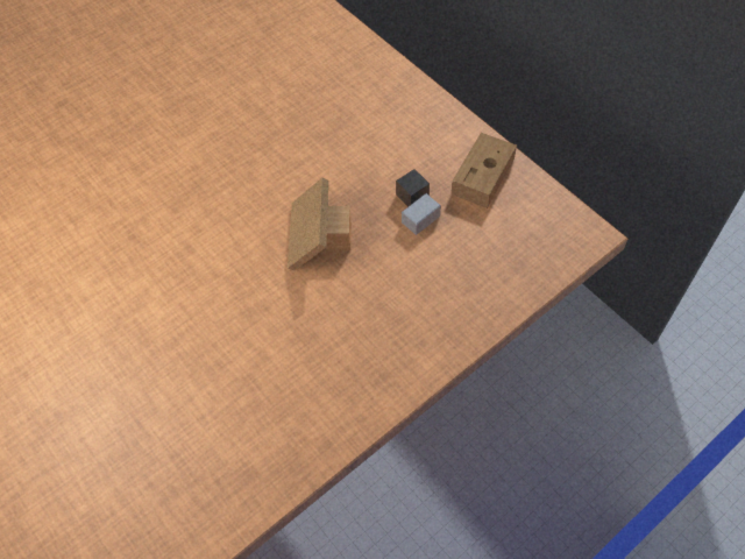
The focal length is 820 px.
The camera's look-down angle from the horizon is 58°.
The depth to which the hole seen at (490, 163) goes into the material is 0.011 m.
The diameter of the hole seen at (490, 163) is 0.019 m.
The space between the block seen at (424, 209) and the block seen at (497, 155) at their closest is 0.039 m.
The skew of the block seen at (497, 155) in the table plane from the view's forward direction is 30°.
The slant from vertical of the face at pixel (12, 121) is 90°.
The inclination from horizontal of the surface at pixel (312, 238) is 50°.
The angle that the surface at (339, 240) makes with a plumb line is 0°.
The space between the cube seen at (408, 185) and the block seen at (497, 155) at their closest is 0.032 m.
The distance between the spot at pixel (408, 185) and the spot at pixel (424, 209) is 0.043 m.
